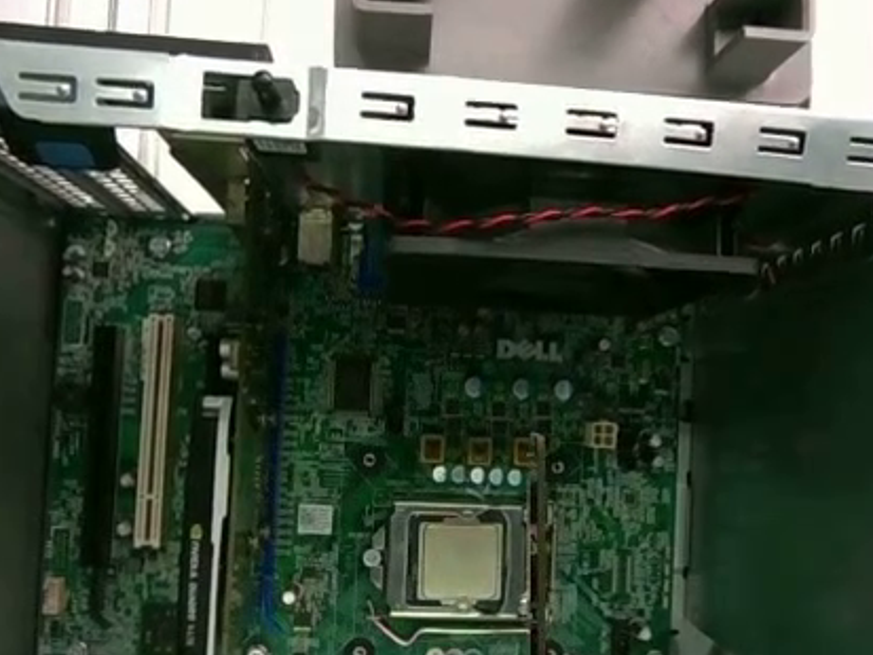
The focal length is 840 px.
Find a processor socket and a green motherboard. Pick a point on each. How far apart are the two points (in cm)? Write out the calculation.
Processor socket: pixel (457, 560), depth ≈ 32.5 cm
Green motherboard: pixel (292, 525), depth ≈ 32.4 cm
Difference across the image ≈ 6.5 cm
Depth difference = 32.5 - 32.4 = 0.1 cm
Straight-line distance = √(difference across the image² + depth difference²) = √(6.5² + 0.1²) = 6.5 cm
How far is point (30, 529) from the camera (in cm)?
30.5
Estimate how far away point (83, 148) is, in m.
0.19
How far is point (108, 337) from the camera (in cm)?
31.0
